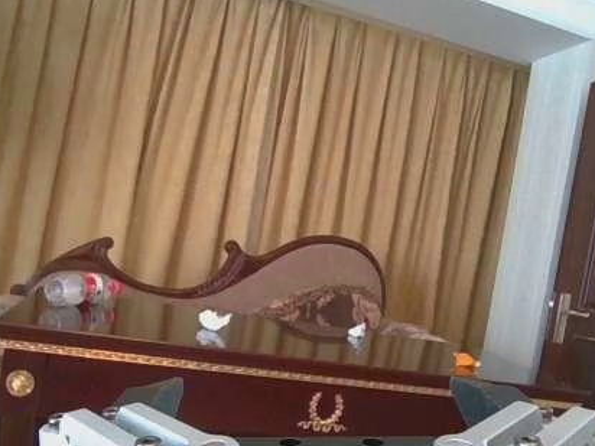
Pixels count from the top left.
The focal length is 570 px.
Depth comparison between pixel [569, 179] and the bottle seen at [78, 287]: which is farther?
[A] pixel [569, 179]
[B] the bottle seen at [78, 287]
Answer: A
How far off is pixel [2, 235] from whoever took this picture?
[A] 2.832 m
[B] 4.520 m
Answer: A
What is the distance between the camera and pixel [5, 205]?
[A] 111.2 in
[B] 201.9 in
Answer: A
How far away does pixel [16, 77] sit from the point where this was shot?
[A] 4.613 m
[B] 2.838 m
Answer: B
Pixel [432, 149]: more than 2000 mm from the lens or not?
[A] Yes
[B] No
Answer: A
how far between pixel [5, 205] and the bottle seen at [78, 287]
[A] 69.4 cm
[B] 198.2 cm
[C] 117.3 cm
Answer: B
